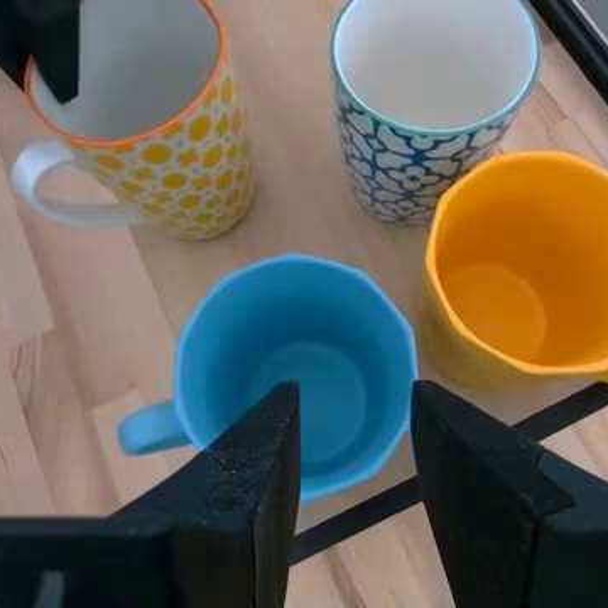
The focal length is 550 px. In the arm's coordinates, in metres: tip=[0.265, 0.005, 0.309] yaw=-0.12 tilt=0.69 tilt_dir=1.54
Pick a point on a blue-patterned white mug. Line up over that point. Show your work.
Blue-patterned white mug: pixel (436, 58)
Going straight down, the gripper lands at: (355, 471)
Gap right in the image ≈ 0.036 m
Gap up in the image ≈ 0.152 m
Image right, in the arm's axes = (cos(yaw), sin(yaw)) = (cos(-0.12), sin(-0.12)) = (0.993, -0.120)
Image up, in the arm's axes = (-sin(yaw), cos(yaw)) = (0.120, 0.993)
Move = gap right * image right + gap up * image up = 0.036 * (0.993, -0.120) + 0.152 * (0.120, 0.993) = (0.054, 0.147) m
New position = tip + move = (0.265, 0.005) + (0.054, 0.147) = (0.319, 0.152) m
Length of the move = sqrt(0.054^2 + 0.147^2) = 0.157 m
Lined up before the move (within 0.02 m)? 0.157 >= 0.02, so no
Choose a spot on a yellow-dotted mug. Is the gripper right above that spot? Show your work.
Yellow-dotted mug: pixel (166, 53)
Going straight down, the gripper lands at: (355, 471)
Gap right in the image ≈ -0.085 m
Gap up in the image ≈ 0.179 m
Image right, in the arm's axes = (cos(yaw), sin(yaw)) = (cos(-0.12), sin(-0.12)) = (0.993, -0.120)
Image up, in the arm's axes = (-sin(yaw), cos(yaw)) = (0.120, 0.993)
Move = gap right * image right + gap up * image up = -0.085 * (0.993, -0.120) + 0.179 * (0.120, 0.993) = (-0.063, 0.188) m
New position = tip + move = (0.265, 0.005) + (-0.063, 0.188) = (0.202, 0.193) m
Length of the move = sqrt((-0.063)^2 + 0.188^2) = 0.198 m
Lined up (within 0.02 m)? 0.198 >= 0.02, so no
